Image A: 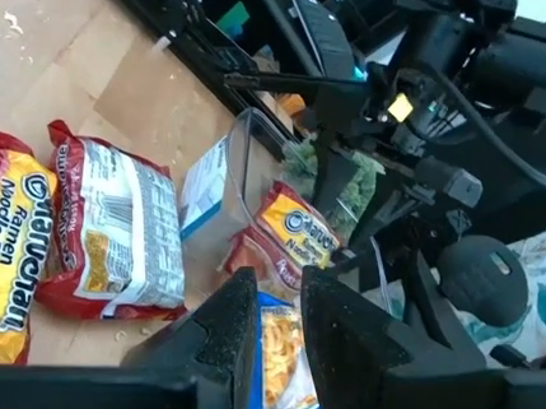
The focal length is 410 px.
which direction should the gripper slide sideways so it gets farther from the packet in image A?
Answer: right
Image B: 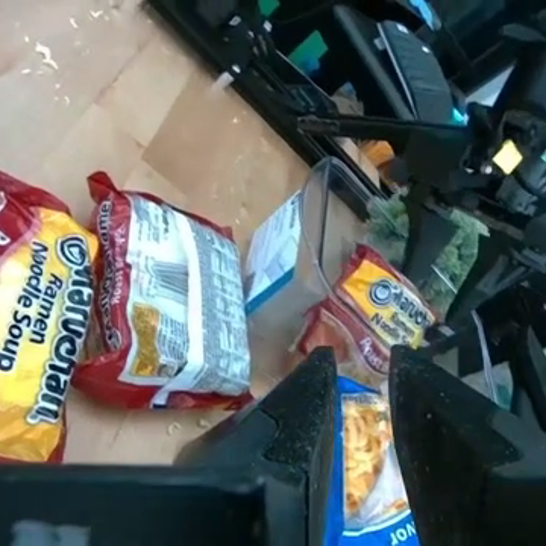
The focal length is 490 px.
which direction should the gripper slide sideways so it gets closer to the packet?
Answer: left
